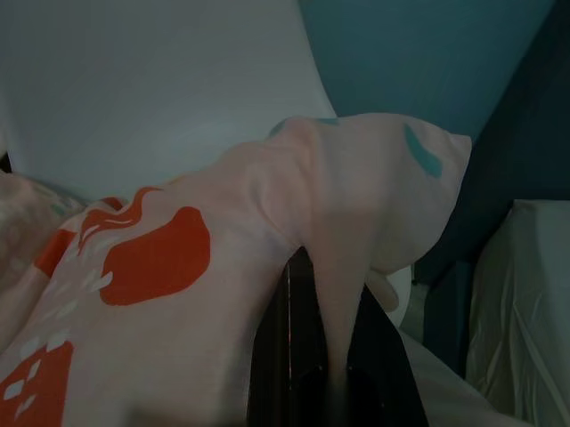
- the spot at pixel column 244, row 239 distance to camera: 0.11 m.
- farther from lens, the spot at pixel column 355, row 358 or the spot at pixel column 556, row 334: The spot at pixel column 556, row 334.
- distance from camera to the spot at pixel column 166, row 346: 0.10 m.
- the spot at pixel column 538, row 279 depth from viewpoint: 0.51 m.
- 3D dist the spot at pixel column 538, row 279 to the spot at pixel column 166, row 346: 0.57 m.
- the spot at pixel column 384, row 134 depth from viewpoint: 0.12 m.
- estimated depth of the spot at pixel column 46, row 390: 0.11 m.
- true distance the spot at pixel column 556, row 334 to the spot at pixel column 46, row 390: 0.55 m.
